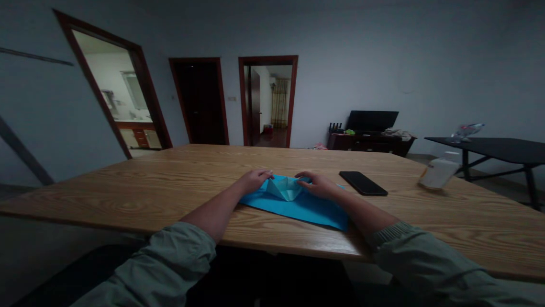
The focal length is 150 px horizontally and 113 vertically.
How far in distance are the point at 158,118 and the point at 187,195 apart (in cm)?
239.0

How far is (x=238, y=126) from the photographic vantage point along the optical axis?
259.1 cm

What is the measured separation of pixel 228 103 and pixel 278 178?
2.392m

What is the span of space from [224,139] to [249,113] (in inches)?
29.05

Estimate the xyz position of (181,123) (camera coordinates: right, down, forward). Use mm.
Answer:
(-1572, -668, 2586)

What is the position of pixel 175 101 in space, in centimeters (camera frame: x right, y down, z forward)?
(-153.0, -109.1, 239.8)

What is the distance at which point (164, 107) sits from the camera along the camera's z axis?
2161mm

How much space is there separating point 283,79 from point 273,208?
5.375 meters

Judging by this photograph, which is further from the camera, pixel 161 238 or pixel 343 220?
pixel 343 220

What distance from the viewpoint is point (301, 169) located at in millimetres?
617

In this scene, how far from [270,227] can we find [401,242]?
219 millimetres

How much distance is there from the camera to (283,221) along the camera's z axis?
0.319 m

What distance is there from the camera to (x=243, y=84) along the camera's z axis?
241.1 centimetres

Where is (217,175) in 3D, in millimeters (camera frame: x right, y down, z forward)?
(-202, 108, 539)

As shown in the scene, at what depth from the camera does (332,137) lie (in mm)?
2405

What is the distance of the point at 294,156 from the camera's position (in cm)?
77.5

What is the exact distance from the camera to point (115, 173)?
1.755 feet

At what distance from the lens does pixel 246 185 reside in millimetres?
346

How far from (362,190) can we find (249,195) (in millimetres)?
342
